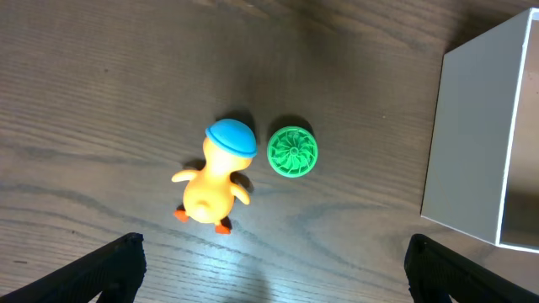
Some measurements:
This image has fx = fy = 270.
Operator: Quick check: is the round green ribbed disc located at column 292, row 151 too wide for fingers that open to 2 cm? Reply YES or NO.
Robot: YES
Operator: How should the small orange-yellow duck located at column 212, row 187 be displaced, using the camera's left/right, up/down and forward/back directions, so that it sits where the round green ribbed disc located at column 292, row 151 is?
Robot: right: 7.7 cm, then up: 3.4 cm, then forward: 1.5 cm
